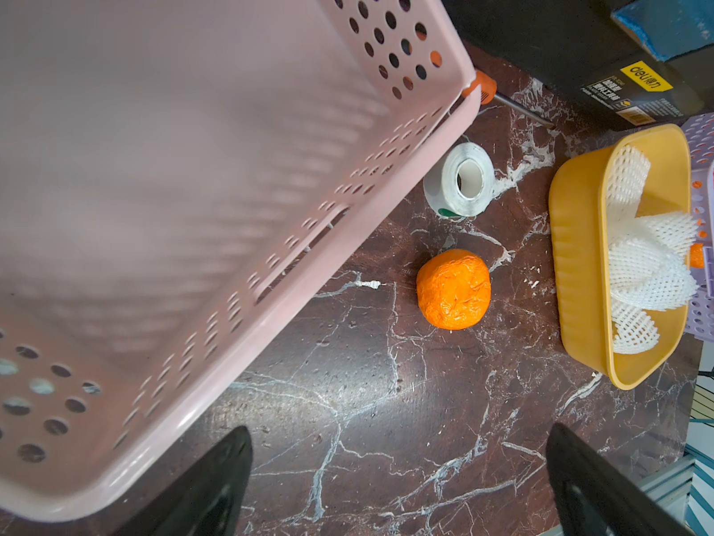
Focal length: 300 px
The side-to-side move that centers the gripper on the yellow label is 20 centimeters right.
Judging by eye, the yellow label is 25 centimeters from the camera.
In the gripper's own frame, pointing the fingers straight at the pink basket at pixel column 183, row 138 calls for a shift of 12 centimeters left and 7 centimeters up.
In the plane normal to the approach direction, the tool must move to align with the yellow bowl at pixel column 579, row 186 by 17 centimeters right and 2 centimeters up.
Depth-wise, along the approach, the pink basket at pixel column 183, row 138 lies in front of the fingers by 12 centimeters.
